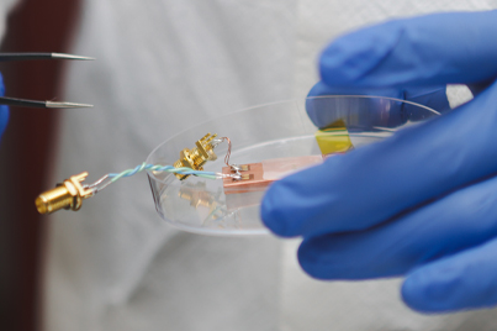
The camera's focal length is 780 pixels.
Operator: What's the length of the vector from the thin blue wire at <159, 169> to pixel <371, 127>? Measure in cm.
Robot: It's about 7.4 cm.
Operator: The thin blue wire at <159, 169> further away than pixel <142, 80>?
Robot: No.
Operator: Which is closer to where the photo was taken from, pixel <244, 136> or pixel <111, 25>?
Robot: Looks like pixel <244, 136>.
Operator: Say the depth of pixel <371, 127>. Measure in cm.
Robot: The camera is 26.5 cm from pixel <371, 127>.
